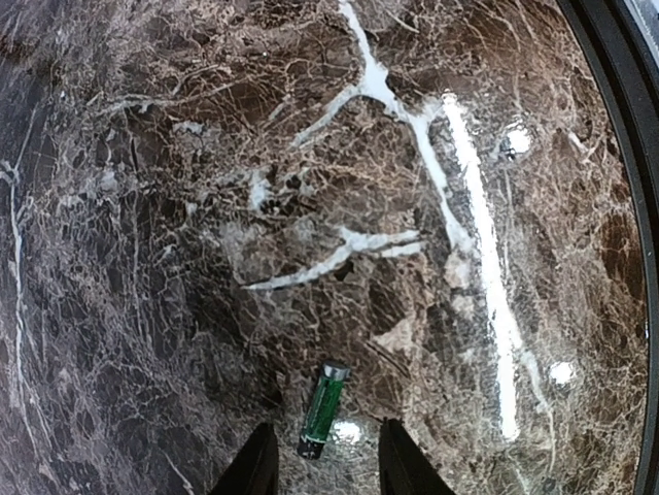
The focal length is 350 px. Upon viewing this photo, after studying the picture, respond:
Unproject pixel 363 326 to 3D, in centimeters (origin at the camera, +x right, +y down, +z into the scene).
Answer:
(1.7, 3.0, 13.3)

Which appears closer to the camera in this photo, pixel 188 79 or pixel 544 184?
pixel 544 184

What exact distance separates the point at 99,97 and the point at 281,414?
0.184 meters

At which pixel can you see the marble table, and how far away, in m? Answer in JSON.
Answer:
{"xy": [155, 259], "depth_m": 0.145}

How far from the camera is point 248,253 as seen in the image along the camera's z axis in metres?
0.140

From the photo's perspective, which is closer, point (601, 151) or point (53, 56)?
point (601, 151)

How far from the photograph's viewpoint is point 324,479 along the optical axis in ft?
0.434

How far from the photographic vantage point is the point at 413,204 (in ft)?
0.434

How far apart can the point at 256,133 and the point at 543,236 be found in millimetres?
126

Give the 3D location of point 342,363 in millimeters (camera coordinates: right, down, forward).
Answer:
(8, 44, 132)

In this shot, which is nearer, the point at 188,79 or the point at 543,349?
the point at 543,349

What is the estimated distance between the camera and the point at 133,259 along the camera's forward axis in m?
0.147

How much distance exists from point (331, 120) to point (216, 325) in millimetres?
96

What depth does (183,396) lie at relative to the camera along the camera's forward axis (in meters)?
0.141

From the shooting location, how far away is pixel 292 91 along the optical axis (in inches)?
5.51

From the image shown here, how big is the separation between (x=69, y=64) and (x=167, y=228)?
13.8 centimetres

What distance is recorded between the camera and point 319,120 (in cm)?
13.8

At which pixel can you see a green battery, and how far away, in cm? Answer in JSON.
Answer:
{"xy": [324, 408], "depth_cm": 12.4}

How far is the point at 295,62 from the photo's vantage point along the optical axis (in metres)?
0.140
